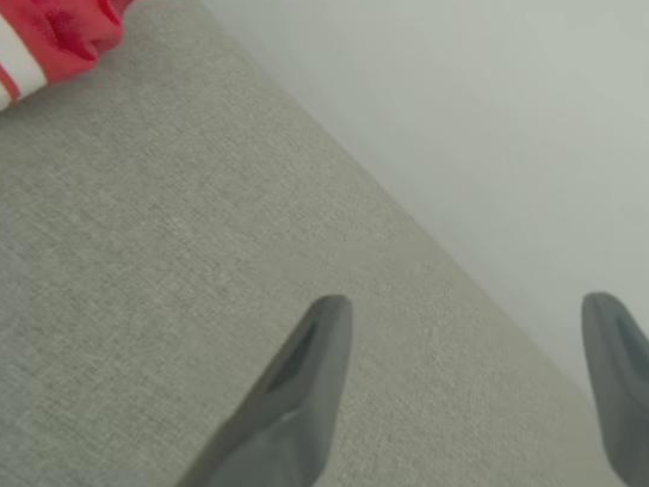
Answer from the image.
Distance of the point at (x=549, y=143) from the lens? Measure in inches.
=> 22.9 inches
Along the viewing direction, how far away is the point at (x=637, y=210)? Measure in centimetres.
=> 58.0 centimetres
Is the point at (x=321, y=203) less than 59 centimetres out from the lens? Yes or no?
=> Yes
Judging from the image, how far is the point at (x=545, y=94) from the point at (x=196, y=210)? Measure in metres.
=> 0.407 metres
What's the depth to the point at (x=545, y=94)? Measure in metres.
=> 0.561 metres
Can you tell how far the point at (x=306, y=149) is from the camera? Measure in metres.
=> 0.400 metres
